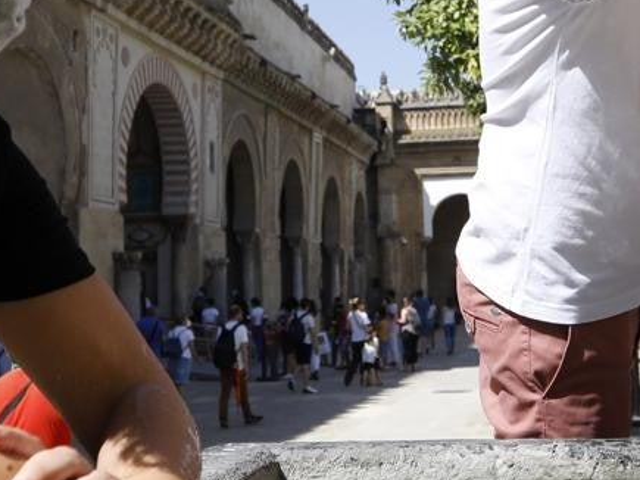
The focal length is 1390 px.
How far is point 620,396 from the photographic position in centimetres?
286

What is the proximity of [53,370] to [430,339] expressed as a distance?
31534 mm

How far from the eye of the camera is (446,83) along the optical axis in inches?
652

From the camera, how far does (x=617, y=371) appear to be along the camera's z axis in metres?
2.81

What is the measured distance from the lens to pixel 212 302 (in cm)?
2371

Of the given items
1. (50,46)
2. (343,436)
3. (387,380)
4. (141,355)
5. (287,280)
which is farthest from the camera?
(287,280)

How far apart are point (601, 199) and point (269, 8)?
27.6m

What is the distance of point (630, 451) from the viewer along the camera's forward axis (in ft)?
8.86

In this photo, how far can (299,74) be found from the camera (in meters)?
32.1

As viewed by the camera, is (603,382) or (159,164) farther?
(159,164)

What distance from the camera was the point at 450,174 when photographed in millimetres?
39961

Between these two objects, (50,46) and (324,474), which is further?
(50,46)

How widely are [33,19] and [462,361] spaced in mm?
12960

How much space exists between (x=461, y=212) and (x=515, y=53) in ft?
136

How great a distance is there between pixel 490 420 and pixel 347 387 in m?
17.4

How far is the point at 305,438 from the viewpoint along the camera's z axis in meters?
12.6

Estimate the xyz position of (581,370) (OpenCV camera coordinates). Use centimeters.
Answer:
(52, 26, 276)

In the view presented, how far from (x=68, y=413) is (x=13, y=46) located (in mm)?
14925

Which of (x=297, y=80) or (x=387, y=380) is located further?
(x=297, y=80)

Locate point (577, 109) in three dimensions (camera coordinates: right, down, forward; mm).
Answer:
(477, -241, 2556)

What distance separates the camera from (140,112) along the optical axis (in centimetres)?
2400

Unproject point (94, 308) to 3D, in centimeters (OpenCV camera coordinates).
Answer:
(-31, 9, 191)

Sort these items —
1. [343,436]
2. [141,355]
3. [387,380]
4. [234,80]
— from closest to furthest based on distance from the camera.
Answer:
[141,355] → [343,436] → [387,380] → [234,80]
